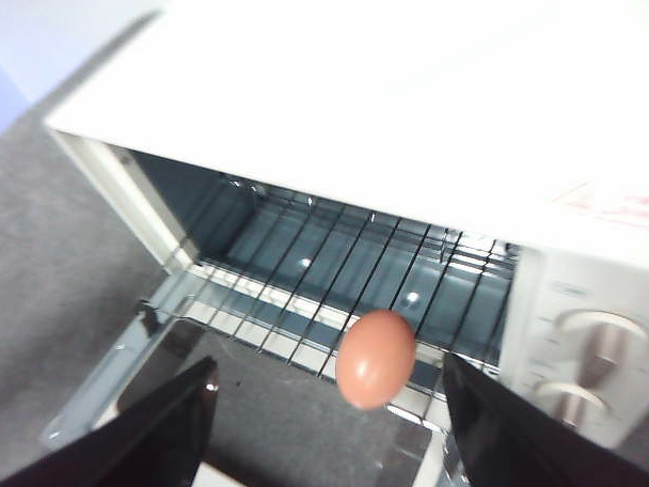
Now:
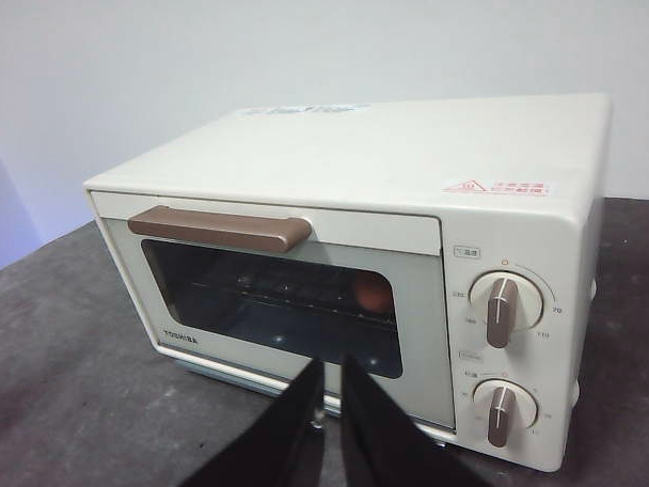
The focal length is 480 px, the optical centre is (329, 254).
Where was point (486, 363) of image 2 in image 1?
[558, 372]
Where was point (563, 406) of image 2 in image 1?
[638, 416]
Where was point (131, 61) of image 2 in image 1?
out of view
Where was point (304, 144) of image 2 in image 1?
[332, 65]
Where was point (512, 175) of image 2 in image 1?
[643, 180]
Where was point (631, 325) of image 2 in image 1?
out of view
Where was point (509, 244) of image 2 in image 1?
[632, 296]
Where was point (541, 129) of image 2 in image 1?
out of view
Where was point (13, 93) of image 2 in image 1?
out of view
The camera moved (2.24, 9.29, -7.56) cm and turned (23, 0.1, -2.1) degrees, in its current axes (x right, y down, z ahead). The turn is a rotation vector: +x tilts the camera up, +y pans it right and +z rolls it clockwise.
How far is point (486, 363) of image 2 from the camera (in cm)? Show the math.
Same point in image 1: (558, 372)
Lens distortion: small
With the camera's turn undone = (558, 372) rotated by (-23, -0.1, 2.1) degrees = (597, 624)
Parallax in y = 624 − 363 = 261 px
Pixels from centre = 624 − 254 = 370 px
Depth = (focal length × move down − pixels from centre × move ahead) / parallax = (480 × 9.29 − 370 × (-7.56)) / 261 = (4459.2 − (-2797.2)) / 261 = 7256.4 / 261 = 27.8 cm
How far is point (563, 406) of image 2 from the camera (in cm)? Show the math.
Same point in image 1: (638, 416)
Lens distortion: small
With the camera's turn undone = (638, 416) rotated by (-23, -0.1, 2.1) degrees = (710, 697)
Parallax in y = 697 − 406 = 291 px
Pixels from centre = 697 − 254 = 443 px
Depth = (focal length × move down − pixels from centre × move ahead) / parallax = (480 × 9.29 − 443 × (-7.56)) / 291 = (4459.2 − (-3349.08)) / 291 = 7808.28 / 291 = 26.8 cm
